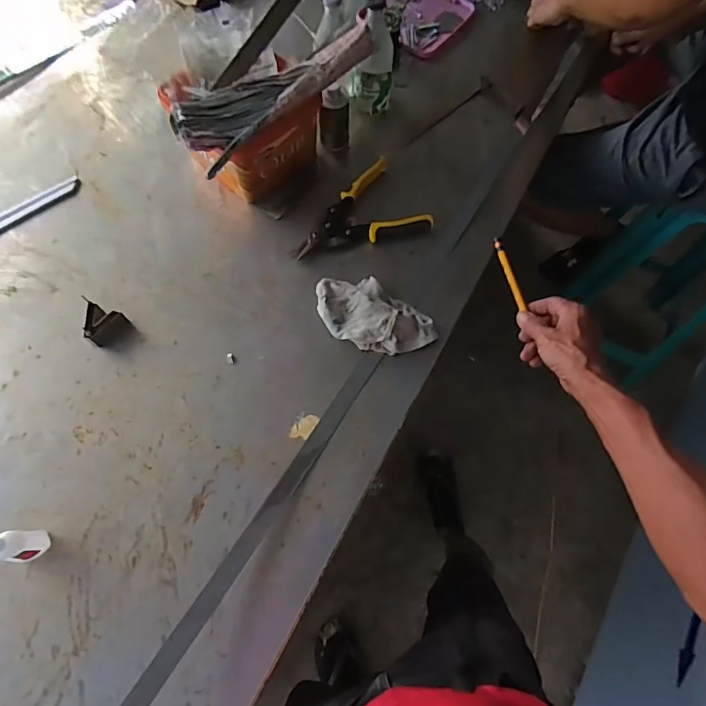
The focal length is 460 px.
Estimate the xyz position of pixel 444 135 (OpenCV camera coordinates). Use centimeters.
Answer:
(16.5, -39.0, 84.8)

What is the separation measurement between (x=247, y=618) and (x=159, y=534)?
0.15 meters

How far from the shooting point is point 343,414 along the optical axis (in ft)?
2.13

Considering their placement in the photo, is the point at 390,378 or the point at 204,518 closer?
the point at 204,518

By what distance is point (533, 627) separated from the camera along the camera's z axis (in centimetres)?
124.6

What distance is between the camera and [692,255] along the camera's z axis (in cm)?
137.4

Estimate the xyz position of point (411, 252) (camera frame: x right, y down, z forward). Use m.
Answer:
(0.095, -0.161, 0.755)

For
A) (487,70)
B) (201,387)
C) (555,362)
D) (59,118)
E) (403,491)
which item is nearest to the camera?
(555,362)

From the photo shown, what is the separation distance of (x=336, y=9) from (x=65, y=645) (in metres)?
0.96

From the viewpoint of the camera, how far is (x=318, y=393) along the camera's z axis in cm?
65.8

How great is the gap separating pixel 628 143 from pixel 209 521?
0.98 metres

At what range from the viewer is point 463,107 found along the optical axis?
870 millimetres

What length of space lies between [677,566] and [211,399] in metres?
0.56

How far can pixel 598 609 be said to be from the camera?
4.031 ft

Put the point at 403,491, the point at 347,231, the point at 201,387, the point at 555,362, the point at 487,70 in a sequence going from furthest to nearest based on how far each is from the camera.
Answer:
the point at 403,491, the point at 487,70, the point at 347,231, the point at 201,387, the point at 555,362

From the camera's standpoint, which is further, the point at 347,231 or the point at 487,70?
the point at 487,70

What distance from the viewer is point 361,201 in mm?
772

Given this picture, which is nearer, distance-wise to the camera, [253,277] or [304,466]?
[304,466]

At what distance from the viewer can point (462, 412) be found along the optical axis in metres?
1.49

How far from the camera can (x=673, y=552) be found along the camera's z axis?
38.6cm

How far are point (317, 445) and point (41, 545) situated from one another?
36.3cm

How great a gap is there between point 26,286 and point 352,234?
506 millimetres

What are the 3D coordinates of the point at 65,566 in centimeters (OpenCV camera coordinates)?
(-36.2, 26.9, 56.9)
